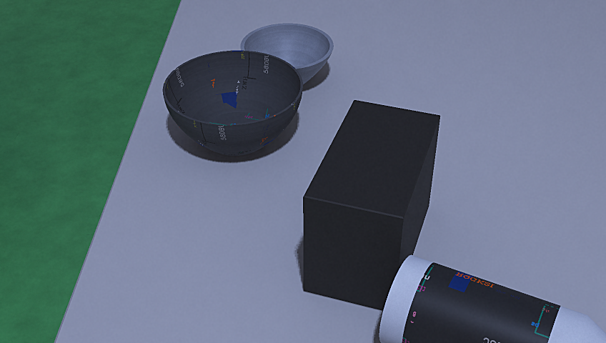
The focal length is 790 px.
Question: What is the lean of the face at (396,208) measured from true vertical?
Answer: About 90 degrees

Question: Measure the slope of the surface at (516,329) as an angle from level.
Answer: About 27 degrees

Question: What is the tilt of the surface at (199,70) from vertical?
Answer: About 15 degrees

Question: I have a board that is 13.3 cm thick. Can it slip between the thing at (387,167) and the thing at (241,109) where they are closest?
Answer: No

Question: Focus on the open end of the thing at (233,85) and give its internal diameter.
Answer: About 11.2 cm

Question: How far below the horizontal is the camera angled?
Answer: About 38 degrees

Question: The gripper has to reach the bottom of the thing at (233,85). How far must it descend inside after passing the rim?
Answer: About 4.7 cm

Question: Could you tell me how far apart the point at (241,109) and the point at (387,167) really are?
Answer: About 22.9 cm

